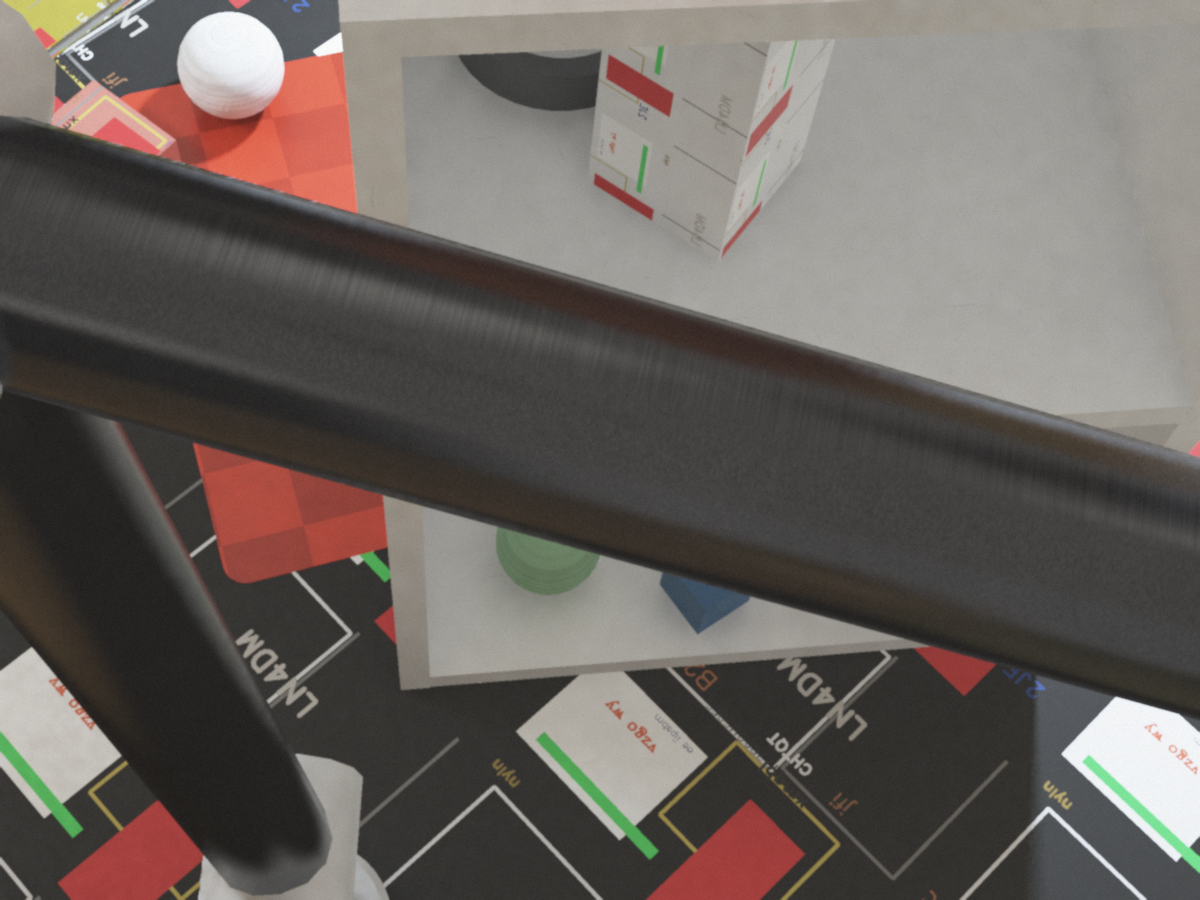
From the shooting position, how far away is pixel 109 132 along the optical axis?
3.549ft

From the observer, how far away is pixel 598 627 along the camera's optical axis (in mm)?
973

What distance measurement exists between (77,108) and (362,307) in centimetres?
84.7

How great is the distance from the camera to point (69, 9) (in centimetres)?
113.8

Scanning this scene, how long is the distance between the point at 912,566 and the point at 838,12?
0.226 metres

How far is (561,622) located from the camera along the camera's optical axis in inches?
38.31

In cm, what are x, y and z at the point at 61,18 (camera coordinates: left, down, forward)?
(33.9, -27.2, 113.4)

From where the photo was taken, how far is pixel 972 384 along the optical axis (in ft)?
2.458

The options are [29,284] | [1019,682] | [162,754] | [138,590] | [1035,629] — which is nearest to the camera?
[29,284]

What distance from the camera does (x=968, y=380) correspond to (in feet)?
2.460

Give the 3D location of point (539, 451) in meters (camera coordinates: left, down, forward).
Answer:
(0.010, 0.000, 0.313)

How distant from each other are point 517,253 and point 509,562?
23.2cm

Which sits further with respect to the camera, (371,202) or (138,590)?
(371,202)

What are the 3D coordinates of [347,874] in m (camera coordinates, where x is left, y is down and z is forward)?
(0.104, 0.174, 0.740)

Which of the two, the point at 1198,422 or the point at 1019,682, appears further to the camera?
the point at 1019,682

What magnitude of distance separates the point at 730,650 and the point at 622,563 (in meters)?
0.076

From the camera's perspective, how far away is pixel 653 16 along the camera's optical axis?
48.9 cm

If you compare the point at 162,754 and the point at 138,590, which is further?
the point at 162,754

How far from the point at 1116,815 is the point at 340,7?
2.208 ft

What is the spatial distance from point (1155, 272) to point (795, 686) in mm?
319

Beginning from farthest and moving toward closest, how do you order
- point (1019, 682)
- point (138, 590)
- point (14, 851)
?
point (1019, 682) > point (14, 851) > point (138, 590)

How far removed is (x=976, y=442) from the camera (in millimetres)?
322

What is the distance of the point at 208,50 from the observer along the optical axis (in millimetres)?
1070
